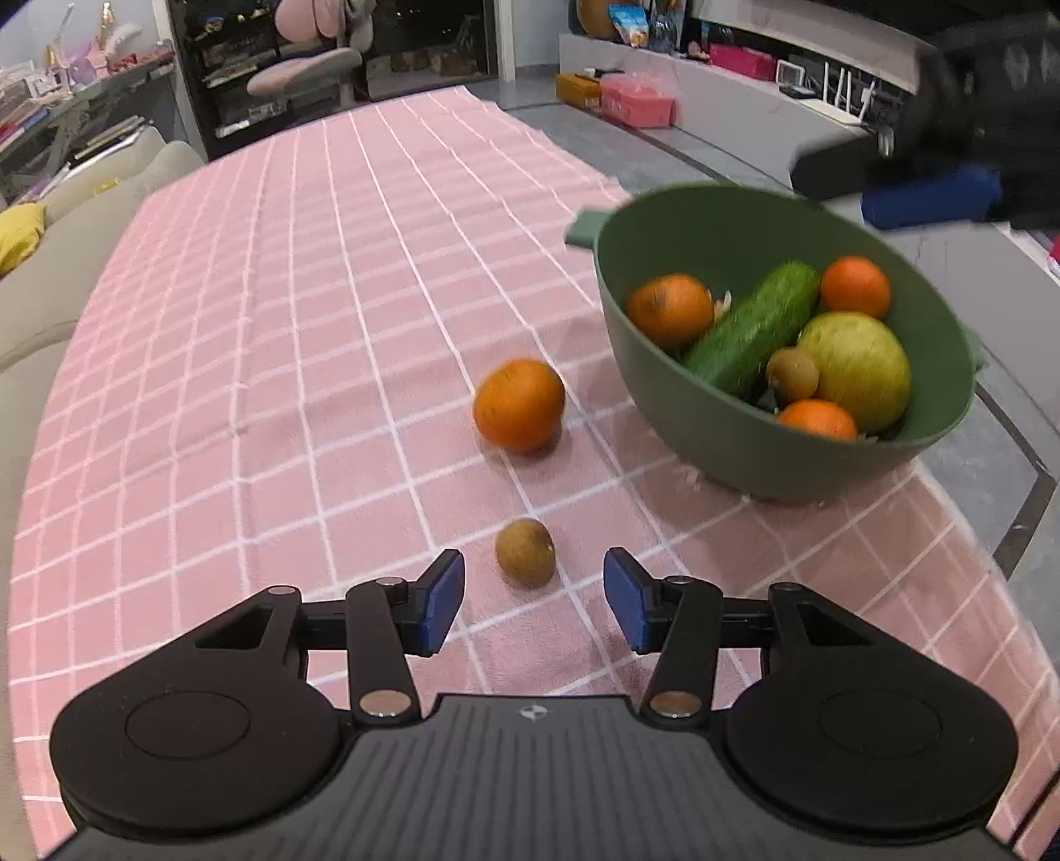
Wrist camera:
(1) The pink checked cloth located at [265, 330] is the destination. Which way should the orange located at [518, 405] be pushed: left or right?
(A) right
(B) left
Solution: (B)
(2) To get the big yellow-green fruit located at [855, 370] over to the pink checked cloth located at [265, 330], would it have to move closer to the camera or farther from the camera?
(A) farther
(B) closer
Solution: (A)
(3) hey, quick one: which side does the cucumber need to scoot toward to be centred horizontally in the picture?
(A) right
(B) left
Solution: (B)
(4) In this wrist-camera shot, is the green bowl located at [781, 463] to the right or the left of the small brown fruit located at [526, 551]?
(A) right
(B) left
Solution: (A)
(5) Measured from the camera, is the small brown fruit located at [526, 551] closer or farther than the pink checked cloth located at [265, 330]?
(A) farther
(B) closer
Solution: (B)
